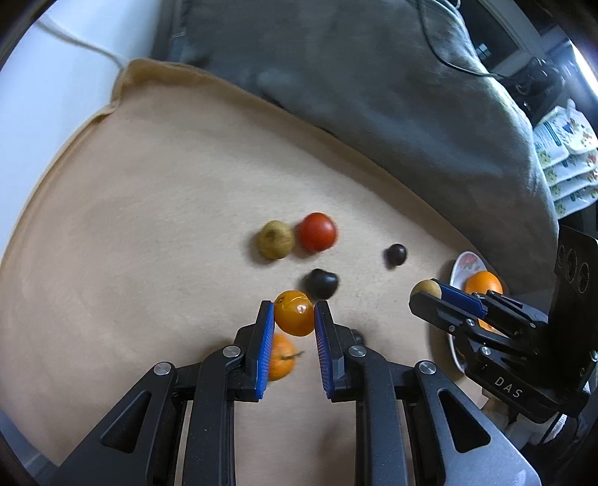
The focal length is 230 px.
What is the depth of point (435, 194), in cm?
22.4
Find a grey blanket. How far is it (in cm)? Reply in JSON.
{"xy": [354, 68], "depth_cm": 14.5}
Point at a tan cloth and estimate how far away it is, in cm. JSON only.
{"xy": [131, 265], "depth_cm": 12.9}
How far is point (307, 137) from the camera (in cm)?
21.8
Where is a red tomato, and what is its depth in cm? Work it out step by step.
Location: (316, 231)
Edge pixels: (308, 214), (325, 249)
Size in the image = sqrt((325 - 308)^2 + (249 - 214)^2) = 39 px
True size ≈ 3.0 cm
Distance = focal length * true size / size in the image = 230 * 3.0 / 39 = 17.7 cm
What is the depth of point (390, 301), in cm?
20.5
